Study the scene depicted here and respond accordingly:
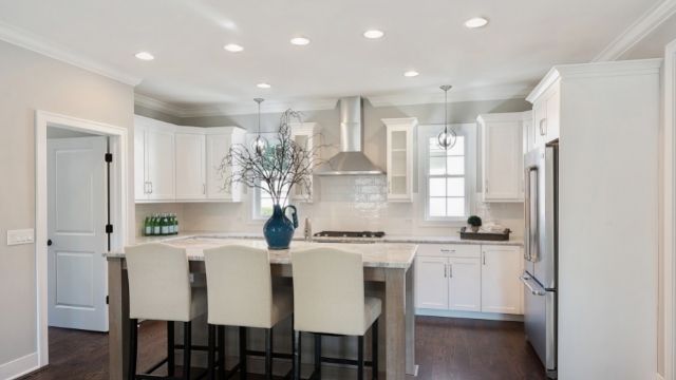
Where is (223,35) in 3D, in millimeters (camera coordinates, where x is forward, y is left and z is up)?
(3262, 897, 1210)

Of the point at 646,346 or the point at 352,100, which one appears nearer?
the point at 646,346

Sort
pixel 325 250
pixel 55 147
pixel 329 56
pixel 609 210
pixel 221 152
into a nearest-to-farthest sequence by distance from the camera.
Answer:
pixel 325 250, pixel 609 210, pixel 329 56, pixel 55 147, pixel 221 152

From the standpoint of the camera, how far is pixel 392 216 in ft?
17.8

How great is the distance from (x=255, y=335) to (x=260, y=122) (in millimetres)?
3295

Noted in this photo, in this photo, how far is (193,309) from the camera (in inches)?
113

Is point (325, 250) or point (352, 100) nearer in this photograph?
point (325, 250)

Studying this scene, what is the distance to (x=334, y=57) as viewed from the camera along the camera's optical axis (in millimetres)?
3805

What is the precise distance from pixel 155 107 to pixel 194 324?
130 inches

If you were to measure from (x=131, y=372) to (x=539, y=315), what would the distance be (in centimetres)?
319

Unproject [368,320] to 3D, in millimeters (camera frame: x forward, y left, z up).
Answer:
(2629, -190, -822)

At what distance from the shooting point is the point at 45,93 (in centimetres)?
350

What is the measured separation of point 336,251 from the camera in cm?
254

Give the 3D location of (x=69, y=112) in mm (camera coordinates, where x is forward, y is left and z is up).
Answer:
(3701, 2386, 689)

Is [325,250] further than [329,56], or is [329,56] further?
[329,56]

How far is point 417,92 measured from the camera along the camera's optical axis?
5.14 m

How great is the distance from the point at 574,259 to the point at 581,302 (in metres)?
0.32

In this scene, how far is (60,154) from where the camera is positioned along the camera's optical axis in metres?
4.47

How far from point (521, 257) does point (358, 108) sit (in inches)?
102

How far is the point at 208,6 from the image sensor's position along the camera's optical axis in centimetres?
278

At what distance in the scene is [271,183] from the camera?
3.24m

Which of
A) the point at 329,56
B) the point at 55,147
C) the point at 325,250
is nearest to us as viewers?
the point at 325,250

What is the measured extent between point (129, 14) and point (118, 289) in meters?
1.97
